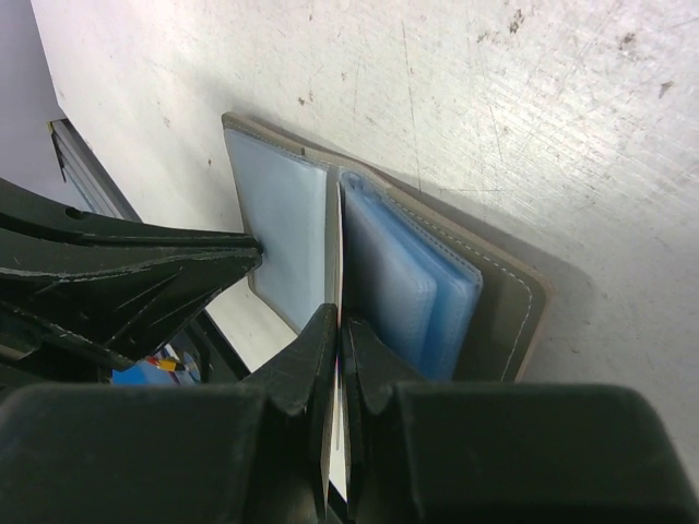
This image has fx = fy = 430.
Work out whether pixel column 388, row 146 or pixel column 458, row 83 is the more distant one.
Pixel column 388, row 146.
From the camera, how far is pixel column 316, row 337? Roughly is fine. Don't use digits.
Eleven centimetres.
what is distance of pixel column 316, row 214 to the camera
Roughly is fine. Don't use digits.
Sixteen centimetres.
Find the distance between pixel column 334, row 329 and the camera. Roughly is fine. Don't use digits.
Thirteen centimetres.
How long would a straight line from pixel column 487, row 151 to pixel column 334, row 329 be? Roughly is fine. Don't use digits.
Seven centimetres.
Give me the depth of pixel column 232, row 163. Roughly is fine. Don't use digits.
Twenty centimetres.
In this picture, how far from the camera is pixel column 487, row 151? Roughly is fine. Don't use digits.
Eleven centimetres.
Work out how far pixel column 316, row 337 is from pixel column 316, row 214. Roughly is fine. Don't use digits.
Six centimetres.
